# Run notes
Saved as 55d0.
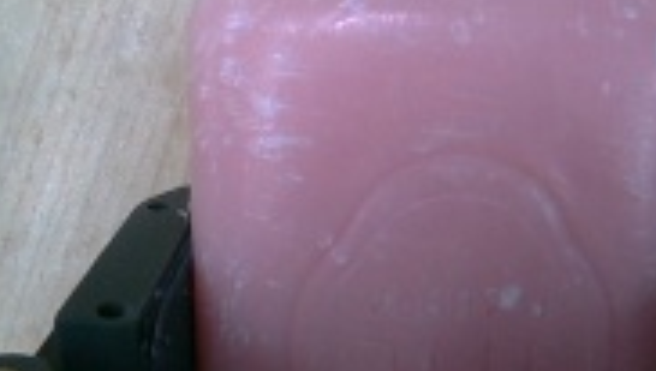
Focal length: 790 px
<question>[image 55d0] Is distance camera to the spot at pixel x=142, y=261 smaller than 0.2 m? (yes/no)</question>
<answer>Yes</answer>
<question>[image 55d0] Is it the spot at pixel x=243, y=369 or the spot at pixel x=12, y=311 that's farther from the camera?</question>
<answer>The spot at pixel x=12, y=311</answer>
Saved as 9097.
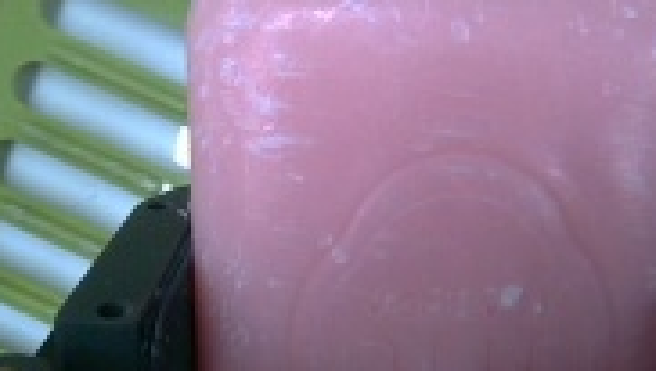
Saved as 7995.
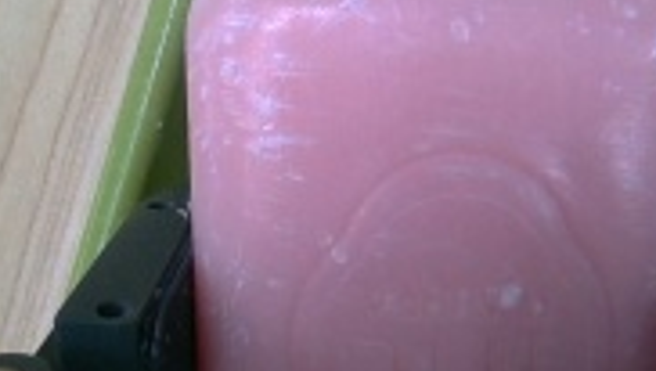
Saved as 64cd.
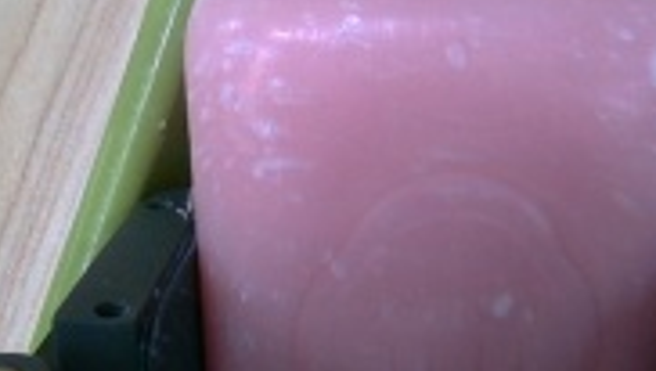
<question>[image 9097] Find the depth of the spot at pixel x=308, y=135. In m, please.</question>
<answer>0.072 m</answer>
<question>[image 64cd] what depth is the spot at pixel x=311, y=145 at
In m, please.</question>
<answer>0.071 m</answer>
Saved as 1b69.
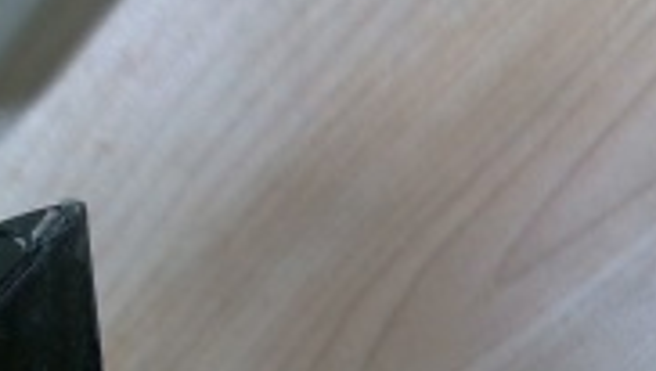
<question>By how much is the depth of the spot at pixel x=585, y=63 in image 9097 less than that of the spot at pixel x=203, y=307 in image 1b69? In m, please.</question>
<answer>0.084 m</answer>
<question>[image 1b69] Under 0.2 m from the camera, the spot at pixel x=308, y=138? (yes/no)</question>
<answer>Yes</answer>
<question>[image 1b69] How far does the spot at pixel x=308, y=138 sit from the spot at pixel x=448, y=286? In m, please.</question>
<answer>0.040 m</answer>
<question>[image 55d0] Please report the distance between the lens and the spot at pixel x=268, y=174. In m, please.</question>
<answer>0.072 m</answer>
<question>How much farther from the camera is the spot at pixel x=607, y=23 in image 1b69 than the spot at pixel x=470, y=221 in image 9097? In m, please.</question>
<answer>0.072 m</answer>
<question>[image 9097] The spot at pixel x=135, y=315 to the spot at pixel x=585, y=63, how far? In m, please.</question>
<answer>0.046 m</answer>
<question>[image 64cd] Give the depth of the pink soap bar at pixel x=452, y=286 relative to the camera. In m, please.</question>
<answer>0.073 m</answer>
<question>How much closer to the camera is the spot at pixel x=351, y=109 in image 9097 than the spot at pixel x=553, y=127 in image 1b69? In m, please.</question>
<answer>0.076 m</answer>
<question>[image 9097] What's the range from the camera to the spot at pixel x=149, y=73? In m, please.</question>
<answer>0.160 m</answer>
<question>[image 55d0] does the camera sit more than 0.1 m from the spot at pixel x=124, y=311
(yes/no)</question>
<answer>No</answer>
